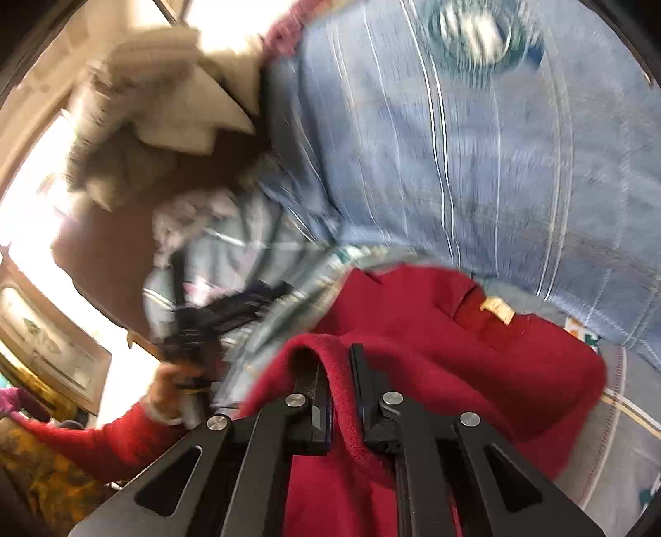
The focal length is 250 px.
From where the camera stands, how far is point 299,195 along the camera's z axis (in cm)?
46.9

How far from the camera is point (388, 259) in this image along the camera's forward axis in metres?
0.398

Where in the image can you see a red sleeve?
(123,438)

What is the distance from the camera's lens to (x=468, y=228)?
0.896 feet

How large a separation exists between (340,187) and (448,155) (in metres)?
0.203

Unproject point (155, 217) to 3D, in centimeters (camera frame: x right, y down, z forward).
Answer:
(-44.9, -15.7, 50.7)

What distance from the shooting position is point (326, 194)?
1.444ft

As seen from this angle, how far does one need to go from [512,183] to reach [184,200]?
2.162ft

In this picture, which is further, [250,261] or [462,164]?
[250,261]

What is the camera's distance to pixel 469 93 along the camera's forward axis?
0.588 ft

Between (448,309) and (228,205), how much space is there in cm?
51.5

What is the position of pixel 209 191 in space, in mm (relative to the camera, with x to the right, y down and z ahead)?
(-316, -223, 557)

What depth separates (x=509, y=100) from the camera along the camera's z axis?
0.152 metres

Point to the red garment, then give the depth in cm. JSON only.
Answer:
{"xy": [434, 330], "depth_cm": 27.4}

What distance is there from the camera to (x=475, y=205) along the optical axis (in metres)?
0.249

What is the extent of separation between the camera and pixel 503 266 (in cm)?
26.1

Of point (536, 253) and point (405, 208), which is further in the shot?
point (405, 208)

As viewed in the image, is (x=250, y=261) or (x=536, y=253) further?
(x=250, y=261)

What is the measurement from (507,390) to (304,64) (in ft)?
1.719
